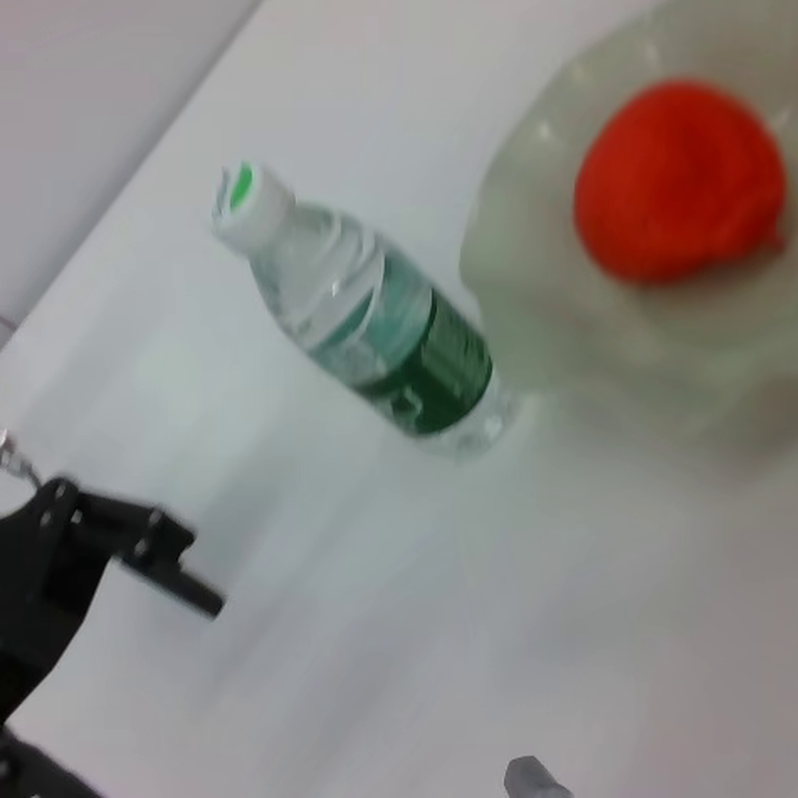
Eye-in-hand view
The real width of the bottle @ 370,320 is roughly 6 cm.
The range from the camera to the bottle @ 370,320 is 41 cm.
